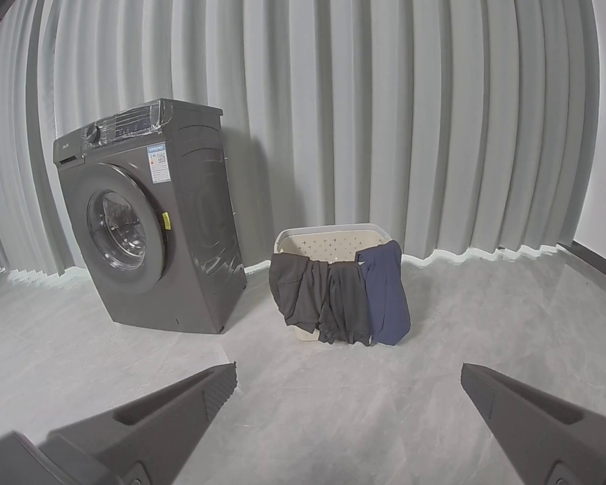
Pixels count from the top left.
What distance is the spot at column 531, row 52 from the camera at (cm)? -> 72.4 centimeters.
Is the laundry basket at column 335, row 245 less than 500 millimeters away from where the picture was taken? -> no
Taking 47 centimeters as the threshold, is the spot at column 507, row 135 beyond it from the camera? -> yes
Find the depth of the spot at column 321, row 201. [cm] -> Estimated at 119.5 centimeters.
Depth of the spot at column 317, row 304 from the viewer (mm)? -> Approximately 724 millimeters.
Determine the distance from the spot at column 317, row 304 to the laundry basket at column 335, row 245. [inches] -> The distance is about 12.3 inches.
